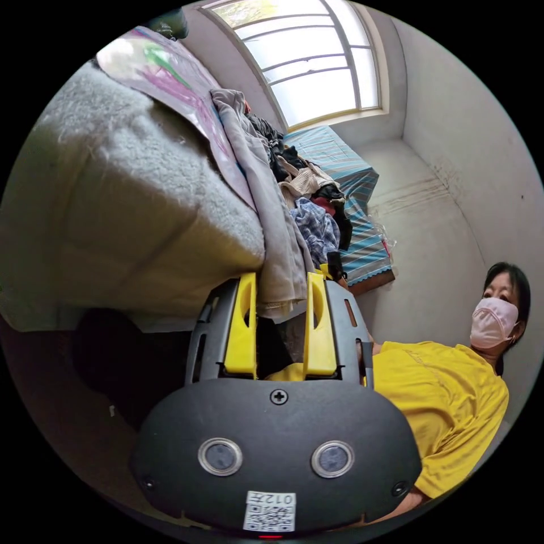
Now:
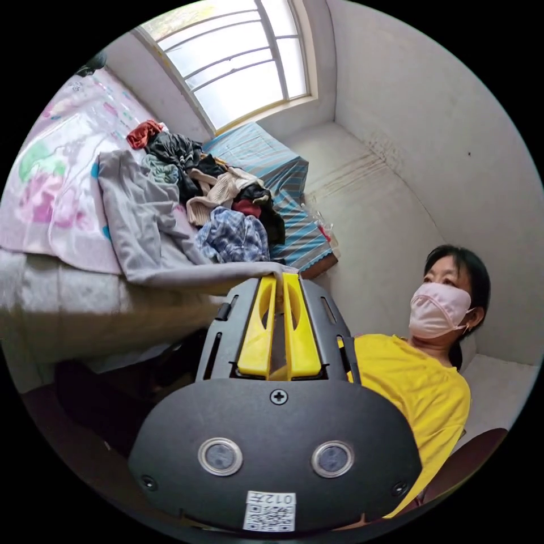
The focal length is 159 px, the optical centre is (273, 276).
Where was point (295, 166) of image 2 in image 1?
[366, 177]
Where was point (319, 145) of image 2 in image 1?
[387, 160]
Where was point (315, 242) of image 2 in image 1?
[376, 255]
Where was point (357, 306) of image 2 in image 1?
[398, 329]
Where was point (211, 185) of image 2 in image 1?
[292, 176]
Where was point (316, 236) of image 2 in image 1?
[378, 249]
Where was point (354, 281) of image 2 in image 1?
[401, 304]
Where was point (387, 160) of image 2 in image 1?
[450, 187]
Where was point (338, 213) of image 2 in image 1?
[397, 231]
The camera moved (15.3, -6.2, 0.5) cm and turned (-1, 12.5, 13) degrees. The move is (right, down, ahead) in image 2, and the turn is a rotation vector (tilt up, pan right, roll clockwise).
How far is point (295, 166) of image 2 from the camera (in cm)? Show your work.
In image 1: (366, 177)
Lens distortion: too large to triangulate
Estimated depth ≈ 118.0 cm
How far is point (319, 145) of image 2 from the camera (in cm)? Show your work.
In image 1: (387, 160)
Lens distortion: too large to triangulate
Estimated depth ≈ 159.0 cm
